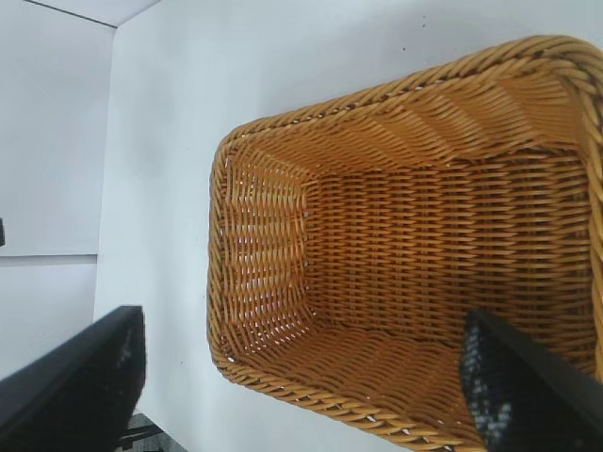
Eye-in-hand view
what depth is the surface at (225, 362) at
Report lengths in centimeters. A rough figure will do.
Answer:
About 35 centimeters.
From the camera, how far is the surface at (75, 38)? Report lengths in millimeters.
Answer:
About 749 millimeters.
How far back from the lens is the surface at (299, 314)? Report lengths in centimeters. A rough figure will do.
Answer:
About 40 centimeters.
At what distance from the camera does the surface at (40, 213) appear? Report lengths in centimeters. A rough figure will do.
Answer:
About 73 centimeters.
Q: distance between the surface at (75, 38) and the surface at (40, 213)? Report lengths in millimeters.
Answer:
About 274 millimeters.
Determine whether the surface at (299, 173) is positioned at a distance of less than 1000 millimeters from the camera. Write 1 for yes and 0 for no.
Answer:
1
